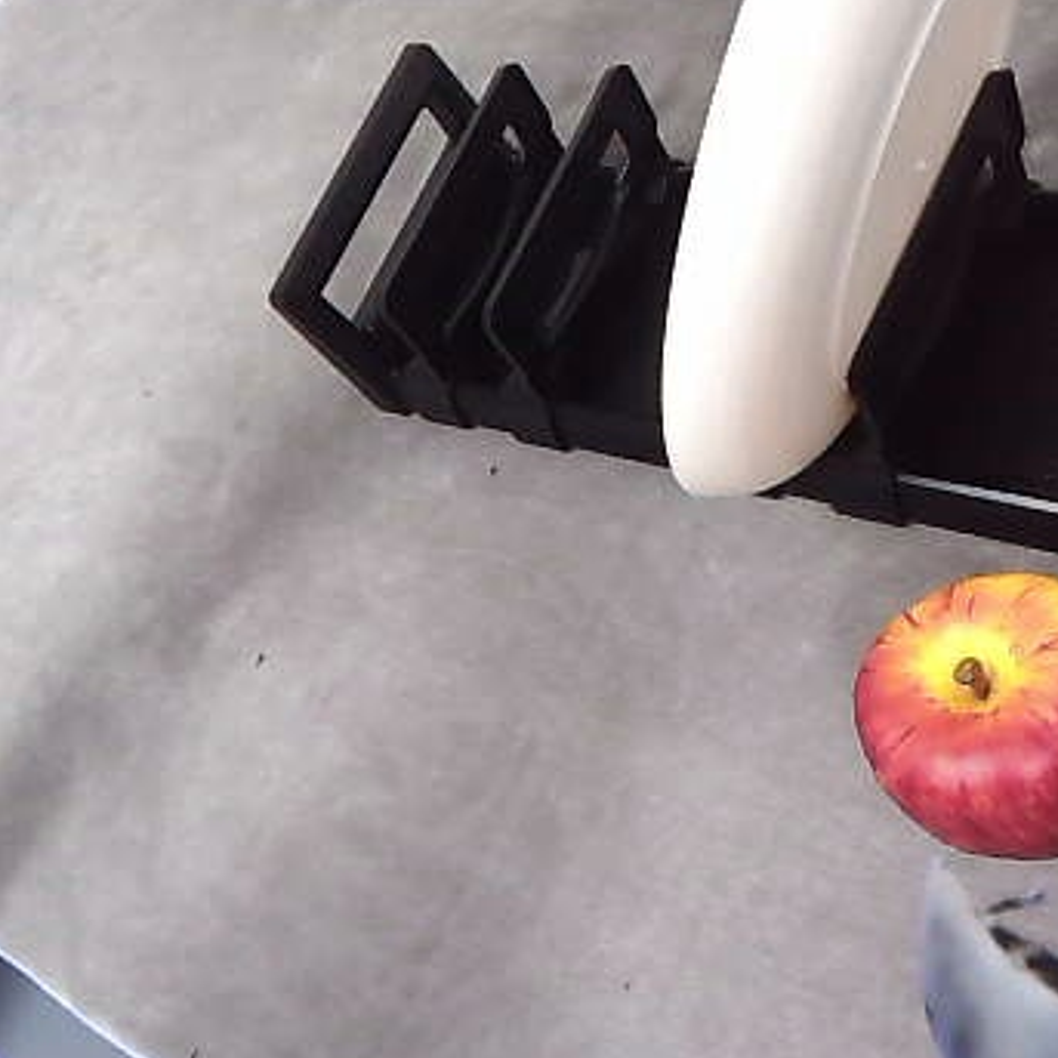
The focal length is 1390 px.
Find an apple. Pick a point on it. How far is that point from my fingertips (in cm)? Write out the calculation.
Where the fingertips would meet: pixel (455, 936), depth: about 13.4 cm
Apple: pixel (1010, 714), depth: about 33.8 cm
Forward = object depth - fingertip depth = 33.8 - 13.4 = 20.4 cm
Right of the fingertips: about 13.4 cm
Down from the fingertips: about -1.5 cm
Straight-line distance = sqrt(forward^2 + right^2 + down^2) = sqrt(20.4^2 + 13.4^2 + (-1.5)^2) = 24.5 cm
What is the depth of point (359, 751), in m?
0.520
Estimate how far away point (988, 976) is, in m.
0.119
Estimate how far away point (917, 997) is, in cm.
38.5
